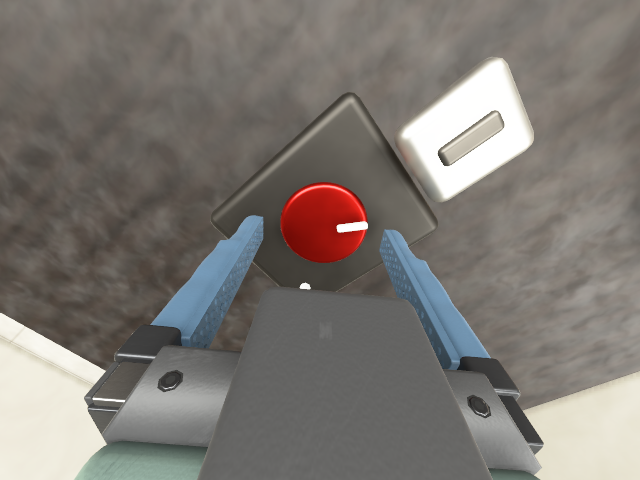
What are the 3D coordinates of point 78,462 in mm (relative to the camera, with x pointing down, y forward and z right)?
(1370, 1519, -1487)

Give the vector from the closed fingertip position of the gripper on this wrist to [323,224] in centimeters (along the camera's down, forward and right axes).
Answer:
(-0.7, 1.3, 0.1)

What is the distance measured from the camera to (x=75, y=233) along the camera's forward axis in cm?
34.6

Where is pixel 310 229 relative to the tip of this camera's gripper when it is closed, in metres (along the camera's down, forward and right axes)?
(-0.004, 0.015, -0.009)

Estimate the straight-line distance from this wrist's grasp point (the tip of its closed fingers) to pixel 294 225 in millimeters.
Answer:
26

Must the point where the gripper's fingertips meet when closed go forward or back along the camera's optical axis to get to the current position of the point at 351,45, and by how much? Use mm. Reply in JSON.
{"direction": "forward", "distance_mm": 76}

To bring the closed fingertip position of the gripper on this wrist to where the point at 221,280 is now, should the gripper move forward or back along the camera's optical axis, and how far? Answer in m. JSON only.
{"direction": "back", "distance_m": 0.068}

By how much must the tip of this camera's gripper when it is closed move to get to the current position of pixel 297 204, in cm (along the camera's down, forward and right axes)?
(-2.1, 0.6, -1.8)

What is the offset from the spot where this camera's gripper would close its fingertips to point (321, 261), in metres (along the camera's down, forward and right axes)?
(0.021, 0.028, -0.001)

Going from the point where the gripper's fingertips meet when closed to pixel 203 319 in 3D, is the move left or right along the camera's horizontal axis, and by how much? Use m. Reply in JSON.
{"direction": "left", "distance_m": 0.041}

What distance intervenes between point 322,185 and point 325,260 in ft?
0.20

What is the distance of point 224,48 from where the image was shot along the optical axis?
0.810 ft

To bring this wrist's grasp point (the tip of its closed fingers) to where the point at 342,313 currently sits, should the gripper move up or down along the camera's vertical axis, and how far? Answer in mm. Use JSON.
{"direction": "down", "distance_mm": 18}

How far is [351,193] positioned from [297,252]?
0.06 m

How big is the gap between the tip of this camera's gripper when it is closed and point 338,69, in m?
0.19

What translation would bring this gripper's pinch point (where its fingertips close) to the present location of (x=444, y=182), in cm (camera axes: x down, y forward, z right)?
(-2.9, -2.6, 7.0)

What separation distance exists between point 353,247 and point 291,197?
60 millimetres

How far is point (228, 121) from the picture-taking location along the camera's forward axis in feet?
0.91

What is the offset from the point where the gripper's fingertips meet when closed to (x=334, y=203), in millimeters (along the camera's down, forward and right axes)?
(-22, 5, 8)

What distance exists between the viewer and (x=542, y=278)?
367 mm
